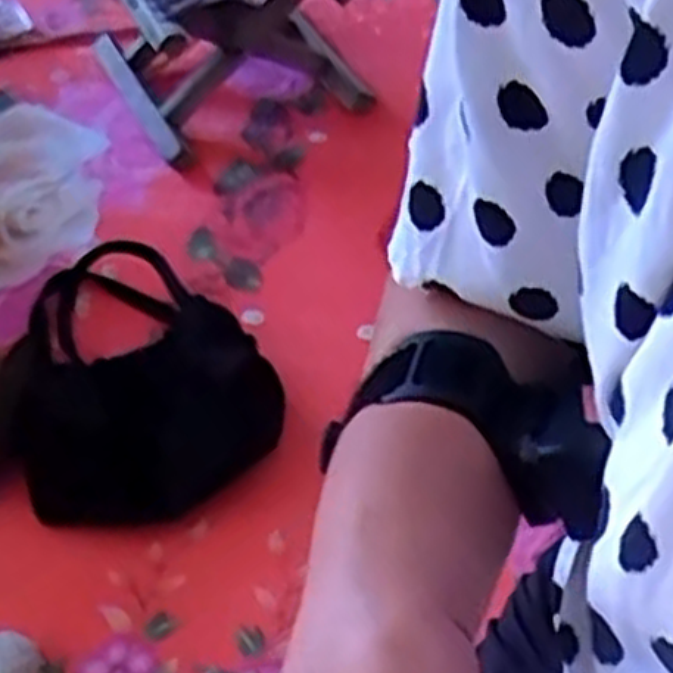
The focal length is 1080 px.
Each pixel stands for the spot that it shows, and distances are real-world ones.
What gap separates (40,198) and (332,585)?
37.60 inches

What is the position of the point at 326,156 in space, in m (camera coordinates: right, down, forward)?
(-0.011, -0.197, 1.187)

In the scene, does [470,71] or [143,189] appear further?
[143,189]

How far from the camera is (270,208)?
1.117m

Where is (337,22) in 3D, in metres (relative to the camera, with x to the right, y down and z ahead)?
(0.002, -0.390, 1.349)

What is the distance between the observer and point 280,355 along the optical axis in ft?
3.258

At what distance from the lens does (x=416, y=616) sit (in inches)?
10.44

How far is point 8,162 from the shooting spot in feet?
3.860

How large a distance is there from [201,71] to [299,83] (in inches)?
5.14

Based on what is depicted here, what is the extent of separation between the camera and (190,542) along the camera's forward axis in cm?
85.4

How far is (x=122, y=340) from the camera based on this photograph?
0.974 metres

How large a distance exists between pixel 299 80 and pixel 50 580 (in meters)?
0.689

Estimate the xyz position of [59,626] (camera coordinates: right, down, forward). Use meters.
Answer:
(-0.203, 0.213, 0.792)

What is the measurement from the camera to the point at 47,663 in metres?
0.769

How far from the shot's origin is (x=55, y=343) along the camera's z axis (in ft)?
3.205

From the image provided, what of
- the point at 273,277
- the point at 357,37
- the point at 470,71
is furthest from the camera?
the point at 357,37

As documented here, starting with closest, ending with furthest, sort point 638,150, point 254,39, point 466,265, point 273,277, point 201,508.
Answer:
point 638,150 → point 466,265 → point 201,508 → point 273,277 → point 254,39

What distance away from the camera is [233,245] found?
1.081m

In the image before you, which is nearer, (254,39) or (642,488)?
(642,488)

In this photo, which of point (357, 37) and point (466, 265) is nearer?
point (466, 265)

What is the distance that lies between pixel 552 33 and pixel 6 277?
2.880 ft

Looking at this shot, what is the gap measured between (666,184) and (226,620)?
0.632m
